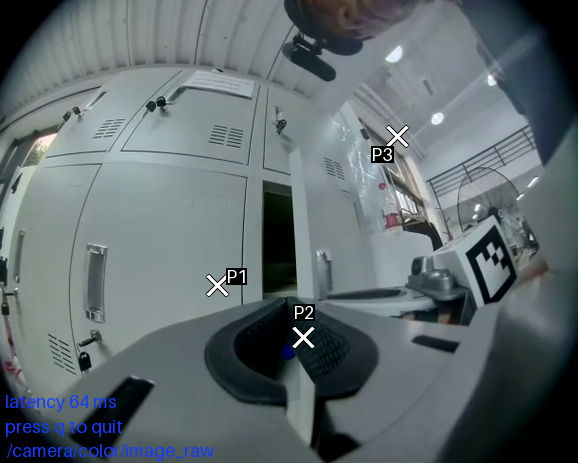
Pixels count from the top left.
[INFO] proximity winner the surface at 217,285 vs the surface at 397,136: the surface at 217,285
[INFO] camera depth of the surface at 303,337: 8 cm
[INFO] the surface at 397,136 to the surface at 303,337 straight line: 582 cm
